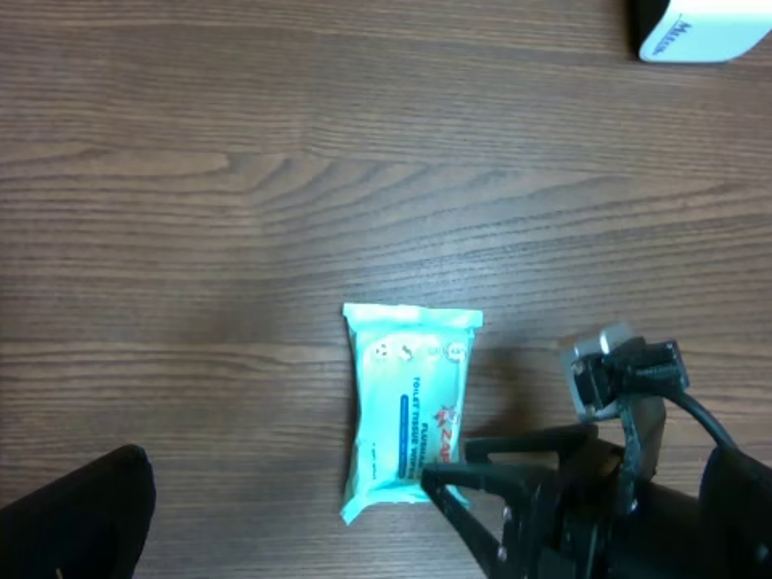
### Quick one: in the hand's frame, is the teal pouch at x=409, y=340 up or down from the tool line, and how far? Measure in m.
0.099m down

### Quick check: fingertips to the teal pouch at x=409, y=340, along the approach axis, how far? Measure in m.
approx. 0.209m

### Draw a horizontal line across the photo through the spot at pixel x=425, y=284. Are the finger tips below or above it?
below

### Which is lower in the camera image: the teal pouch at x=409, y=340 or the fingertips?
the fingertips

